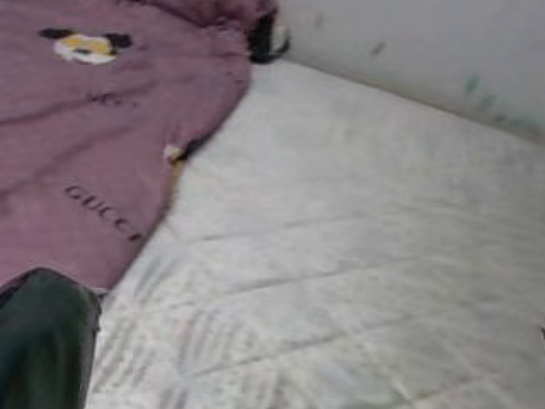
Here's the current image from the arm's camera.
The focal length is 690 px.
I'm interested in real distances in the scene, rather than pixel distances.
dist pixel <7, 249> to pixel <319, 389>?
Answer: About 0.314 m
What distance separates pixel <319, 389> from the camera?
Answer: About 0.615 m
If I'm looking through this camera, how far away is pixel <268, 212>?
Answer: About 0.846 m
